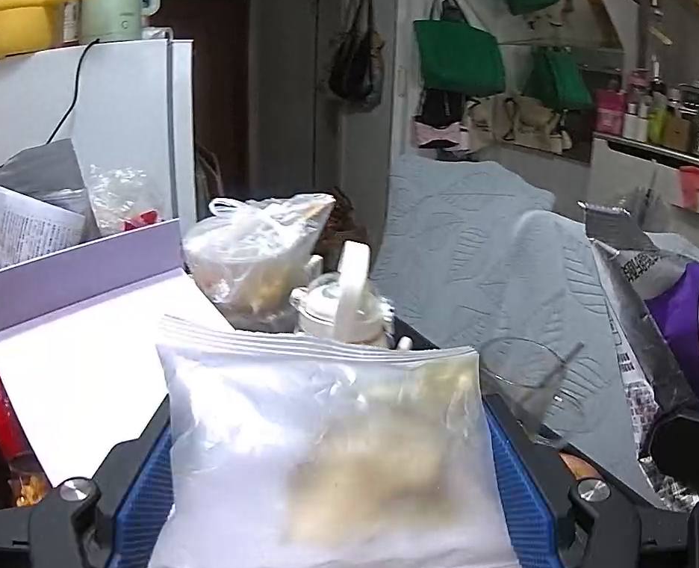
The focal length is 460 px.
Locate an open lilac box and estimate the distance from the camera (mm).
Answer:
[84,362], 340 mm

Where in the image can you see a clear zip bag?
(331, 464)

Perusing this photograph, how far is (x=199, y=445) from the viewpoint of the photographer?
0.09 metres

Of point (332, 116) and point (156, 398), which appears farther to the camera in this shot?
point (332, 116)

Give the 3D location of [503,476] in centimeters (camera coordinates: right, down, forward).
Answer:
(3.4, 4.2, 9.1)

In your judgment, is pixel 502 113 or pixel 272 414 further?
pixel 502 113

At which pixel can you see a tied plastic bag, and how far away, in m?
(257, 248), 0.474 m

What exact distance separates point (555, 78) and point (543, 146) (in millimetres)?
408

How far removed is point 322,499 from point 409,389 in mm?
35

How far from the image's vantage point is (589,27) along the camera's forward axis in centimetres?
207.0

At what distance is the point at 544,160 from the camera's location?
2.14 m

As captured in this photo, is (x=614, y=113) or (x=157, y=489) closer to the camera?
(x=157, y=489)

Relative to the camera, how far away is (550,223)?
59.1cm

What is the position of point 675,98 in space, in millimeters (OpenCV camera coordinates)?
(1315, -728, 1383)

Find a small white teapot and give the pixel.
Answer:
[342,305]

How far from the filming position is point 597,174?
5.169 feet

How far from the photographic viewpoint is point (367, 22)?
2059mm

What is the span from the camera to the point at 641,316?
0.10 metres

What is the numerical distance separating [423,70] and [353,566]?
197.7 cm

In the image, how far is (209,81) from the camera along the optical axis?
3.44m

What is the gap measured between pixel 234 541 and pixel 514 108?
2.58m
